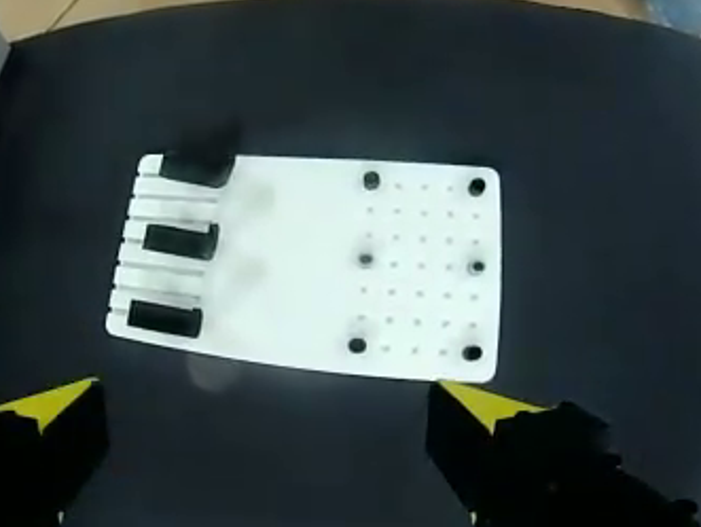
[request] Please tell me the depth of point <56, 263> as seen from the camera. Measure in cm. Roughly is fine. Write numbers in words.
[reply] thirty-four centimetres
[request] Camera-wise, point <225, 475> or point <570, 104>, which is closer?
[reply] point <225, 475>
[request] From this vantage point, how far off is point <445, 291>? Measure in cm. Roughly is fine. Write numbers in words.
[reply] thirty-one centimetres
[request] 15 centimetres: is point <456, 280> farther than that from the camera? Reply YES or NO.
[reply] YES
